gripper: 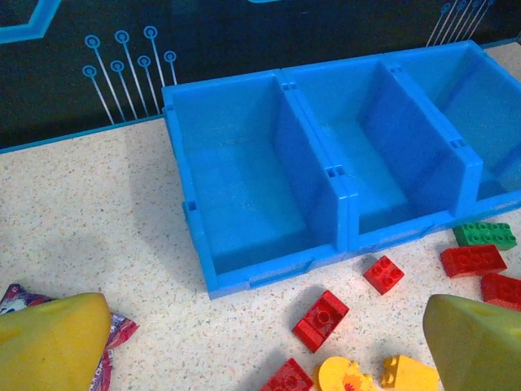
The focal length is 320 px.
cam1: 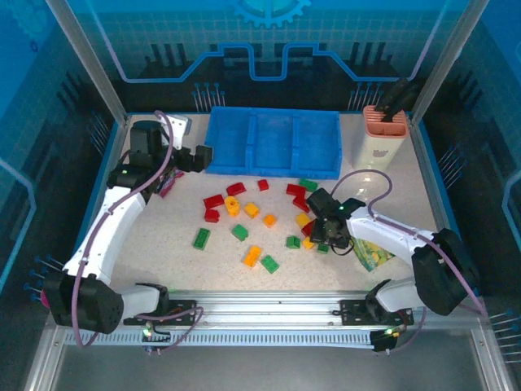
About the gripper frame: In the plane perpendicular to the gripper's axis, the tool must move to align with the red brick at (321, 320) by 61 millimeters to the right and 204 millimeters down.
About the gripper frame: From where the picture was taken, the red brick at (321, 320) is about 343 millimeters away.
